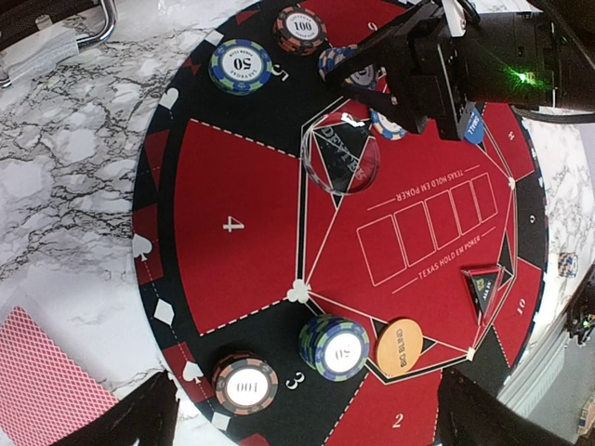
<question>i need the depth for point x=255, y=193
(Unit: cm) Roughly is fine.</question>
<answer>roughly 20 cm</answer>
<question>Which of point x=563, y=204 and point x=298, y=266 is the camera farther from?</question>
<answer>point x=563, y=204</answer>
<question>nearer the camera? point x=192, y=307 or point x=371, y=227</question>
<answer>point x=192, y=307</answer>
